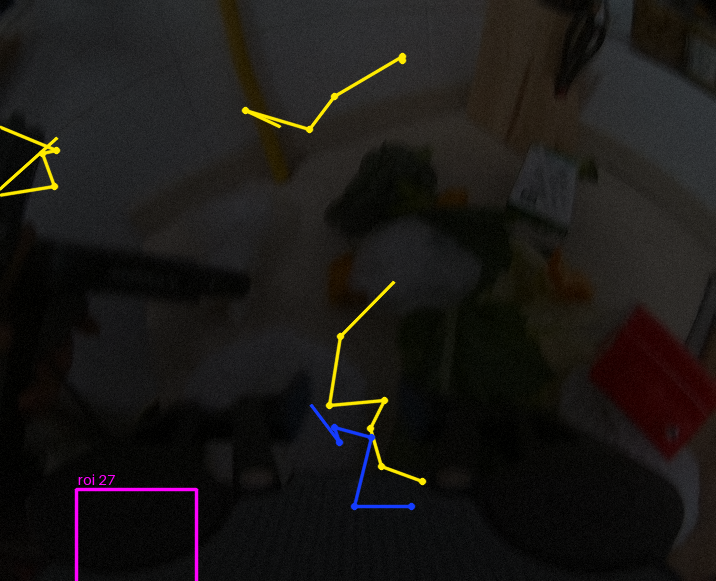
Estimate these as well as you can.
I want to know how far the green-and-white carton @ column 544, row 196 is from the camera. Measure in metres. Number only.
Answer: 0.236
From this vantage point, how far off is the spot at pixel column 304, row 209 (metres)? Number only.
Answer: 0.324
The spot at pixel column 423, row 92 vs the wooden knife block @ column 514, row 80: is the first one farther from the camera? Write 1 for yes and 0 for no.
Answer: 1
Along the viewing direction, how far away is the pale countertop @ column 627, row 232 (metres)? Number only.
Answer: 0.258
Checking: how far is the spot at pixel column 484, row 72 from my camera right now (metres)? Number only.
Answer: 0.334
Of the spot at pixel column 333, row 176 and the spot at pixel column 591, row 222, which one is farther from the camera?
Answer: spot at pixel column 333, row 176
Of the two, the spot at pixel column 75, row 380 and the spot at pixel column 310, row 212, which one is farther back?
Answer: spot at pixel column 75, row 380
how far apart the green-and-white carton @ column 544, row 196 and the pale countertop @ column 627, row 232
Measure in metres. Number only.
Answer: 0.127
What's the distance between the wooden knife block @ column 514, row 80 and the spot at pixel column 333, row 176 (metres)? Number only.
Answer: 0.249
